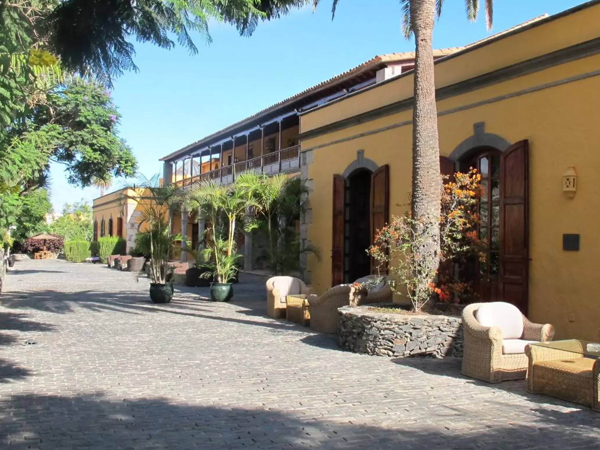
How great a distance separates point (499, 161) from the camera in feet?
33.8

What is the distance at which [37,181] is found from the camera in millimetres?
19252

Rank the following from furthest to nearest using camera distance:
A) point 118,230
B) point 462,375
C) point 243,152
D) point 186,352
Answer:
point 118,230
point 243,152
point 186,352
point 462,375

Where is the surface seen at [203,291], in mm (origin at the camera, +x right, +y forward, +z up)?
(-2659, 18555, -1867)

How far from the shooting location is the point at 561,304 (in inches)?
349

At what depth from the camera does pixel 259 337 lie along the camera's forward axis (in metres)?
9.96

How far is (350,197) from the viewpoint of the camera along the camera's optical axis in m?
14.9

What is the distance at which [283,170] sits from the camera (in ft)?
76.9

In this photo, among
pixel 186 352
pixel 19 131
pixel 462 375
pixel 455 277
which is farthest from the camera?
pixel 19 131

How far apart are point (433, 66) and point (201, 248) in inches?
433

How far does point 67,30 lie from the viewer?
6027mm

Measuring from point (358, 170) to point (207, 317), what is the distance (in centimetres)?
464

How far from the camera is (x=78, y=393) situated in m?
6.32

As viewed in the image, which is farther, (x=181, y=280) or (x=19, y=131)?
(x=181, y=280)

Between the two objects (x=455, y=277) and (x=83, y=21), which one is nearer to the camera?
(x=83, y=21)

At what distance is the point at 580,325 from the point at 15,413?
6.79 metres

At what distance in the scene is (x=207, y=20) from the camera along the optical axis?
20.0 ft

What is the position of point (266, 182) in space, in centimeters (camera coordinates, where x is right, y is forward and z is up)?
(-83, 1678, 108)

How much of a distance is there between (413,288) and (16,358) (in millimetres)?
5057

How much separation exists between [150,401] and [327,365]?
7.93ft

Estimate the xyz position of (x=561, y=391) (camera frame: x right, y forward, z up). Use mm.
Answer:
(2401, 5874, -1534)

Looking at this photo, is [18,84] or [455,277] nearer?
[18,84]

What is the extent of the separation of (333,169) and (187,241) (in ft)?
14.0
